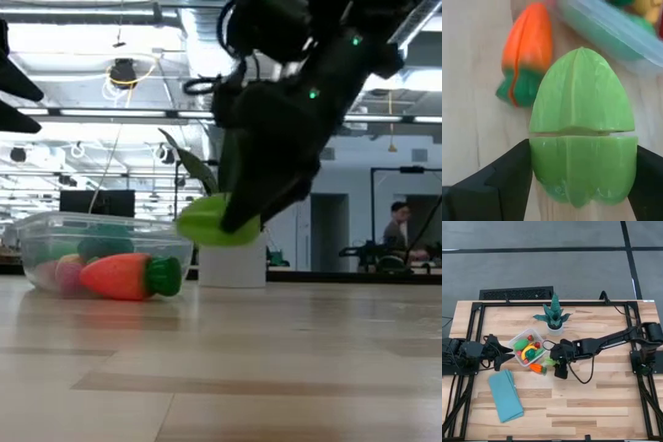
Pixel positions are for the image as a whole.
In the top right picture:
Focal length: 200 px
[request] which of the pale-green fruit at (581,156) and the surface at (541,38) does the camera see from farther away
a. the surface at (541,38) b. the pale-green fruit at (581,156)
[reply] a. the surface at (541,38)
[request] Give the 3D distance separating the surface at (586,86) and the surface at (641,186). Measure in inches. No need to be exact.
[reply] 2 in
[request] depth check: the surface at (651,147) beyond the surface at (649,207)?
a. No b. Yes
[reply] b. Yes
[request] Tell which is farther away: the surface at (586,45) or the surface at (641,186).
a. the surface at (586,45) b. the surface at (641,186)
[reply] a. the surface at (586,45)
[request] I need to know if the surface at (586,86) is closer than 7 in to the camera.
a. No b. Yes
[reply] b. Yes
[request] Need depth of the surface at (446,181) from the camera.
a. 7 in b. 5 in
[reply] a. 7 in
